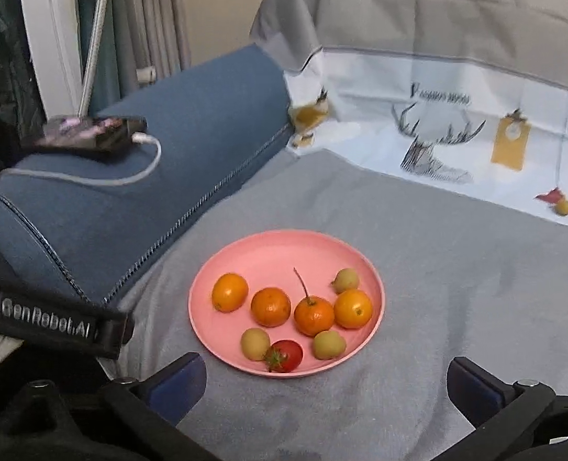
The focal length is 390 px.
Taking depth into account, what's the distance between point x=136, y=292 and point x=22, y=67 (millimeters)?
Looks like 1834mm.
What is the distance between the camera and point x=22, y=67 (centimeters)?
Estimated at 151.0cm.
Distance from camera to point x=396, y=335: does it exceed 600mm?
no
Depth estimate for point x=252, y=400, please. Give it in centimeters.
Point x=252, y=400 sits about 32.3cm away.
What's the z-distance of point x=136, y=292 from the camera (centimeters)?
Around 40.6cm.
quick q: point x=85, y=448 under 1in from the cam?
no
